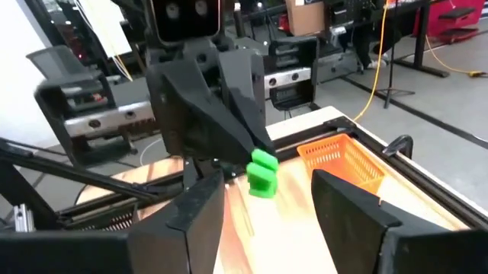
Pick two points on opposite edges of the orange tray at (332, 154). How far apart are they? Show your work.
Real span ≈ 17.1 cm
Edges: (298, 146), (383, 170)
Span in pixels = √((383 - 298)² + (170 - 146)²) = 88 px
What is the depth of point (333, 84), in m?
2.967
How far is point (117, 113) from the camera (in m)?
0.147
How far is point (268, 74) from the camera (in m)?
0.184
